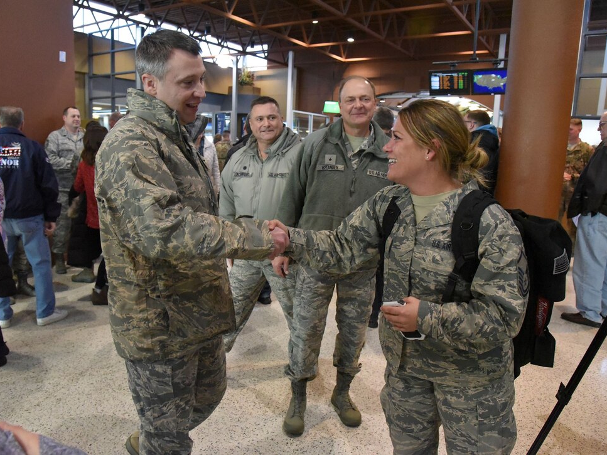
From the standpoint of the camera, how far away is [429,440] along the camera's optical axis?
1499 millimetres

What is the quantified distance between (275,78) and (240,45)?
201 centimetres

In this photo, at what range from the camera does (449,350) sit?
136 cm

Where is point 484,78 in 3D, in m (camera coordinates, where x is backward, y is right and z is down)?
(-6.21, 2.54, -2.09)

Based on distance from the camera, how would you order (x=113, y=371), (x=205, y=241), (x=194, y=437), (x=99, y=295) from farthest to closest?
(x=99, y=295) → (x=113, y=371) → (x=194, y=437) → (x=205, y=241)

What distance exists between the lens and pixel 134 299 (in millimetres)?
1362

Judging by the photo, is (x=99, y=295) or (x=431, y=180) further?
(x=99, y=295)

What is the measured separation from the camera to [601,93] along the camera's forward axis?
858cm

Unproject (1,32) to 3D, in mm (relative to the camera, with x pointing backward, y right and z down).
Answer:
(-4773, -3342, -2154)

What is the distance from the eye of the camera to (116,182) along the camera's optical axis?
1.23m

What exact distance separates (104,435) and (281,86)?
17.2m

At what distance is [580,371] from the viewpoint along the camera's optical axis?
1.85m

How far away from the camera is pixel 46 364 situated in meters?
2.94

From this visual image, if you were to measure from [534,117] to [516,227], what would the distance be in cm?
215

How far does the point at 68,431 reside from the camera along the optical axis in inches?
89.4

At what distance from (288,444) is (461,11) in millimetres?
12656

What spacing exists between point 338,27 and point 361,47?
68.5 inches

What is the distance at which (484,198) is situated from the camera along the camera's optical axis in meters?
1.32

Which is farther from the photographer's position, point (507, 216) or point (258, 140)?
point (258, 140)

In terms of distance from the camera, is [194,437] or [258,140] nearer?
[194,437]

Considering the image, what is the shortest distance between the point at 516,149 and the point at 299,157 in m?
1.72

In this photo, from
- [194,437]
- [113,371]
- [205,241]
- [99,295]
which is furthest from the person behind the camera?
[99,295]

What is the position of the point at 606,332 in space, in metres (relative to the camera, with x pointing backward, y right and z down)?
(-1.82, 1.24, 0.43)
